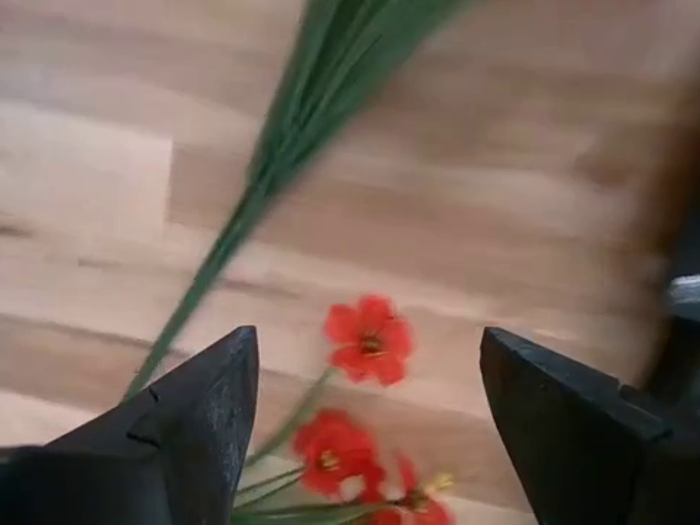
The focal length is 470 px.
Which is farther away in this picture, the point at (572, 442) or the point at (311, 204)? The point at (311, 204)
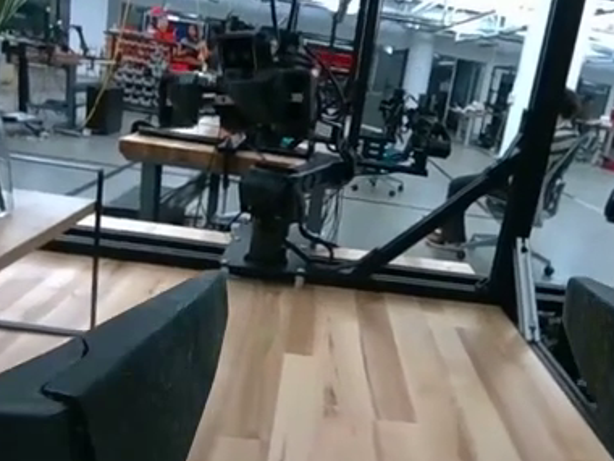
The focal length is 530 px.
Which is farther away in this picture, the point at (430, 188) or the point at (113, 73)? The point at (113, 73)
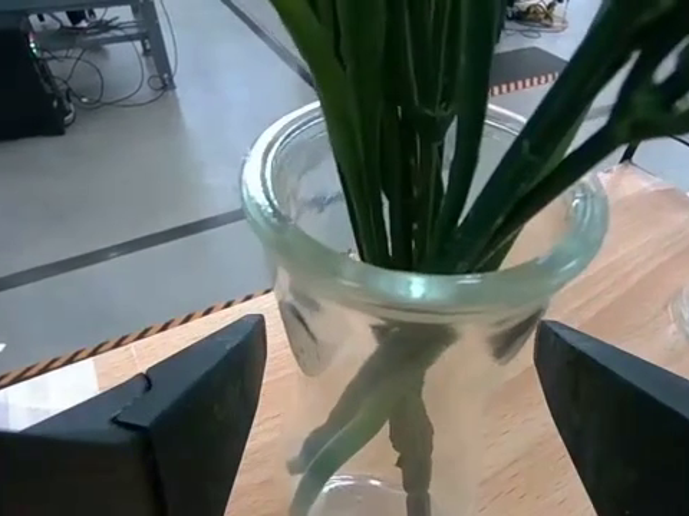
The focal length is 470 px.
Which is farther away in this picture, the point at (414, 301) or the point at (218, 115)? The point at (218, 115)
